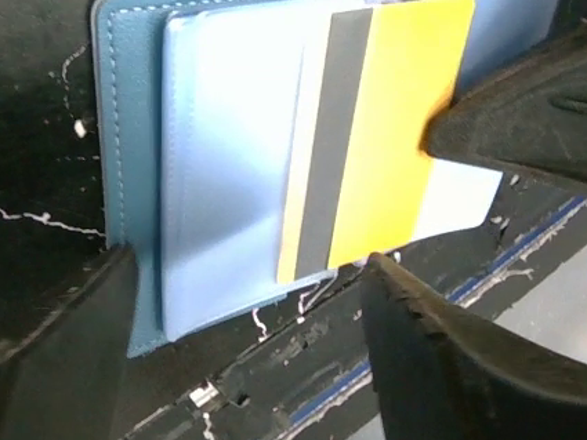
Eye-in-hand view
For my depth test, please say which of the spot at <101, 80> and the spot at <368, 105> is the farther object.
spot at <368, 105>

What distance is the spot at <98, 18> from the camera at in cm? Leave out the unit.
11.1

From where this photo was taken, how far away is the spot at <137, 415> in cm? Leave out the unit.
19.7

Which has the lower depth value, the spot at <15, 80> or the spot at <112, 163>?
spot at <15, 80>

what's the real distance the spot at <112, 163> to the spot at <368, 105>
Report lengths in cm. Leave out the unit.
7.1

